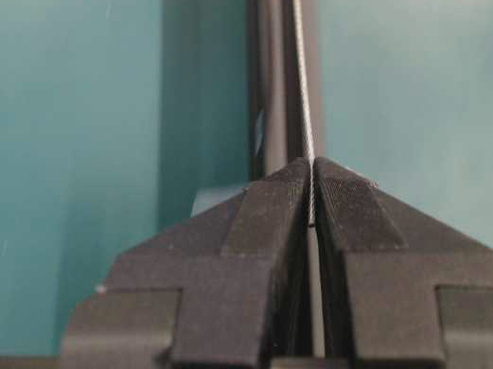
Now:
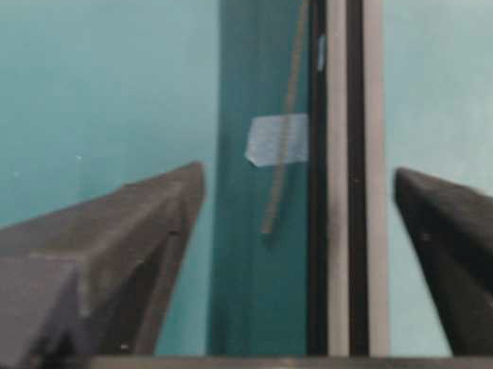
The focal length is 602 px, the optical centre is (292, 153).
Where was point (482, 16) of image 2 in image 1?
[434, 74]
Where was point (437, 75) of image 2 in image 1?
[389, 138]
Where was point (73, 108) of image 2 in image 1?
out of view
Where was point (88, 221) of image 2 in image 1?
on the gripper
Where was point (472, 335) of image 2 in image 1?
on the gripper
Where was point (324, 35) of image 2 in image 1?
[261, 111]
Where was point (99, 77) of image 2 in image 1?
[26, 159]
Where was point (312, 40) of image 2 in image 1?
[251, 114]
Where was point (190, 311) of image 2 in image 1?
out of view
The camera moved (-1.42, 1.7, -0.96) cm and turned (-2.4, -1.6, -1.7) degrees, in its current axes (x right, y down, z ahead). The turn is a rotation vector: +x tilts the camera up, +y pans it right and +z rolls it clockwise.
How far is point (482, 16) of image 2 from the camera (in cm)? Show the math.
Same point in image 1: (434, 74)
Lens distortion: small
Corrected for the turn = (434, 74) rotated by (2.4, 1.6, 1.7) degrees = (456, 52)
Shift in y = 52 - 16 = 36 px
Pixels from centre = 52 - 153 = -101 px
Depth = (focal length * move down - pixels from centre * move ahead) / shift = (602 * 1.7 - (-101) * (-0.96)) / 36 = (1023.4 - 96.96) / 36 = 926.44 / 36 = 25.7 cm
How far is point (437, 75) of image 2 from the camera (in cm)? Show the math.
Same point in image 1: (389, 138)
Lens distortion: small
Corrected for the turn = (389, 138) rotated by (2.4, 1.6, 1.7) degrees = (407, 116)
Shift in y = 116 - 75 = 41 px
Pixels from centre = 116 - 153 = -37 px
Depth = (focal length * move down - pixels from centre * move ahead) / shift = (602 * 1.7 - (-37) * (-0.96)) / 41 = (1023.4 - 35.52) / 41 = 987.88 / 41 = 24.1 cm
